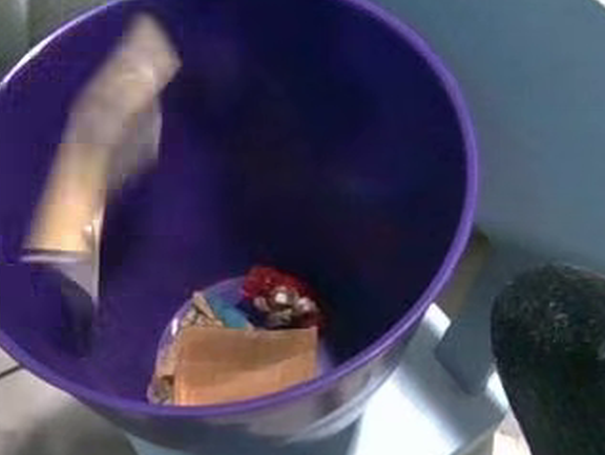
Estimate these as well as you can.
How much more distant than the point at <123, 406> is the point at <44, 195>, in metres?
0.154 m

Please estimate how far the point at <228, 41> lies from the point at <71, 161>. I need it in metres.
0.130 m

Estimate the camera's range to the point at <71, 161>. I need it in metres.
0.500 m

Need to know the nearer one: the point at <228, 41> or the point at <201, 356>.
the point at <228, 41>

